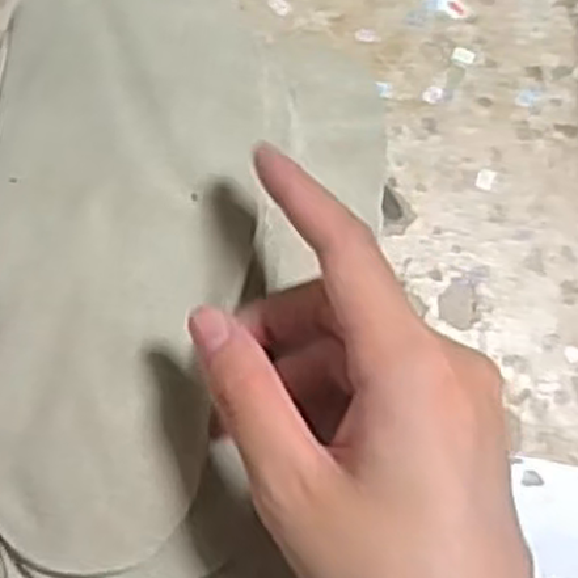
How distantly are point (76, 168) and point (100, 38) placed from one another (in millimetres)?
53

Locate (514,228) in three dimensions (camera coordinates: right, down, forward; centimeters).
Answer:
(7.7, -2.2, 36.2)

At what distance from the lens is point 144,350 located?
1.036ft

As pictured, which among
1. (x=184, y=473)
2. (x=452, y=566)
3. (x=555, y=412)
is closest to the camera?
(x=452, y=566)

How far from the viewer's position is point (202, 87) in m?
0.342

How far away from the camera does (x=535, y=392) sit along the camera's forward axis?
1.152 ft

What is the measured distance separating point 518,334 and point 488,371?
81 mm

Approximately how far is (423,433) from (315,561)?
0.041 m

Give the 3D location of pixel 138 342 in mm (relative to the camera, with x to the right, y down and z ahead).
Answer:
(-47, 17, 316)

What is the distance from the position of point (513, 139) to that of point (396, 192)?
47 millimetres

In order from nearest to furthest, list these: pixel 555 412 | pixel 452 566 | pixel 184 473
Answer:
pixel 452 566 → pixel 184 473 → pixel 555 412

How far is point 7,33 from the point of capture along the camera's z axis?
35.5cm

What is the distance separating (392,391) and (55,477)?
11.3 centimetres

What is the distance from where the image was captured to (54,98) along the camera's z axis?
1.115ft

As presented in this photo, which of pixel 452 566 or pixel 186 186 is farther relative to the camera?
pixel 186 186

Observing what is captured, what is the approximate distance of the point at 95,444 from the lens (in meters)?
0.311

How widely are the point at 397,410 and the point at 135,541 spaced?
9.6 cm

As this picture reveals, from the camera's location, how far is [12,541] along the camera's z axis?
30.7 cm

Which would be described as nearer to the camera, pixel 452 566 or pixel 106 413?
pixel 452 566

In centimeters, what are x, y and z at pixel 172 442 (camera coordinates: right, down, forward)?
(-3.6, 4.6, 30.9)

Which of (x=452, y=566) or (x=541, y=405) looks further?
(x=541, y=405)

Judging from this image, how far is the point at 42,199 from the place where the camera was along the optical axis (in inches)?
12.83

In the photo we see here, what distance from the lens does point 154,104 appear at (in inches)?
13.30
